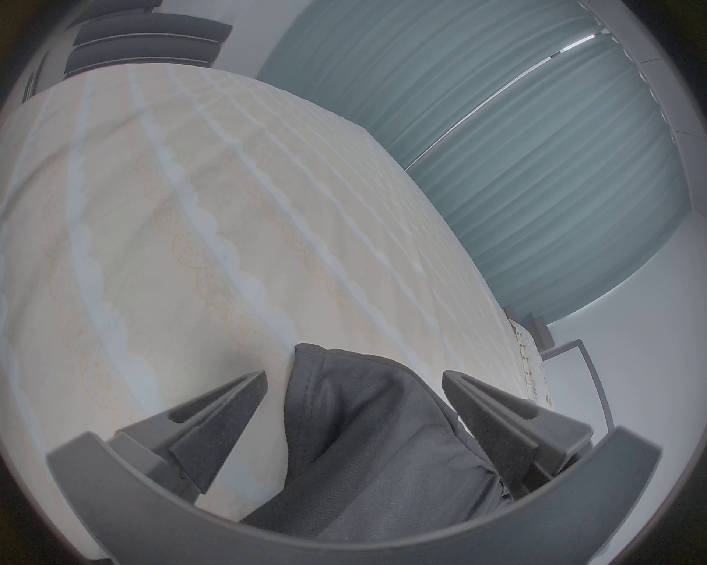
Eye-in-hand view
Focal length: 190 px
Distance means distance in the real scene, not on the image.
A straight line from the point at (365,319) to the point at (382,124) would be 140cm long.
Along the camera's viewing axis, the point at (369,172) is 40cm out.
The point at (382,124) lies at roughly 103cm from the camera.
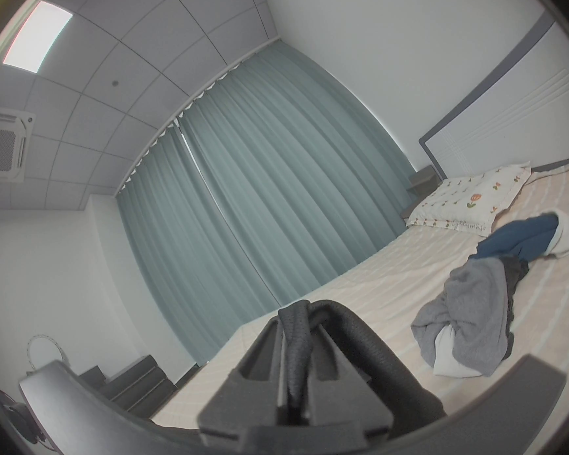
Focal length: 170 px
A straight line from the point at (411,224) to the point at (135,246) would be 314cm long.
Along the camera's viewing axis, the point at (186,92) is 154cm out.
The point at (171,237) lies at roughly 176cm from the camera.
